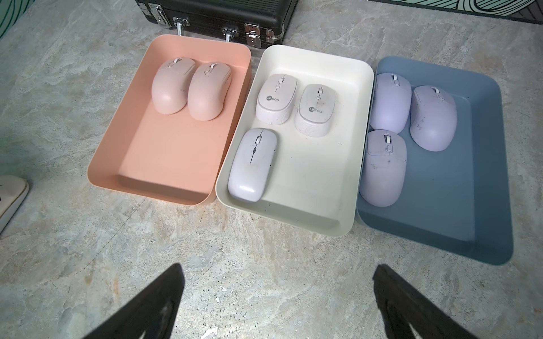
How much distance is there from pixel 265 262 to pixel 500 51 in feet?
1.925

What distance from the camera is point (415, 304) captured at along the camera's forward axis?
0.232 ft

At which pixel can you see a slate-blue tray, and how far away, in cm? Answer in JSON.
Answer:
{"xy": [441, 199], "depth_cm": 28.8}

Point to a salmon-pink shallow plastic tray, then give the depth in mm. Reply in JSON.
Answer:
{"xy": [164, 152], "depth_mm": 324}

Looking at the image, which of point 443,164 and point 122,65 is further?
point 122,65

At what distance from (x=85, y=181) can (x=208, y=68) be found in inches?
10.59

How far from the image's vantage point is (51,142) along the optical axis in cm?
33.6

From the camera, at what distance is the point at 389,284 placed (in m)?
0.086

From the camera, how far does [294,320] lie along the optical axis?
0.246m

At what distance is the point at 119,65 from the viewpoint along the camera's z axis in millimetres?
388

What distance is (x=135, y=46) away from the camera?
1.322 ft

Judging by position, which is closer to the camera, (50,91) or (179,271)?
(179,271)

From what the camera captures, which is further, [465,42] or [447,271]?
[465,42]

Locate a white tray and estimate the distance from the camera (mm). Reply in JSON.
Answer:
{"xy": [317, 176], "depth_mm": 303}

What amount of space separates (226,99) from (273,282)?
293mm

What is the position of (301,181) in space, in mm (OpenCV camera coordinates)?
(43, 19, 301)

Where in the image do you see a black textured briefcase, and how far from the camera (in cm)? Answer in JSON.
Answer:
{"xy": [217, 12], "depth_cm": 34.2}

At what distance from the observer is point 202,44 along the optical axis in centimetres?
35.1

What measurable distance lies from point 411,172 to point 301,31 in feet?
1.100

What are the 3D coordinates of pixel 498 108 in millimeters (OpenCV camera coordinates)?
(340, -85, 288)

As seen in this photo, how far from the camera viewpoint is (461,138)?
317mm
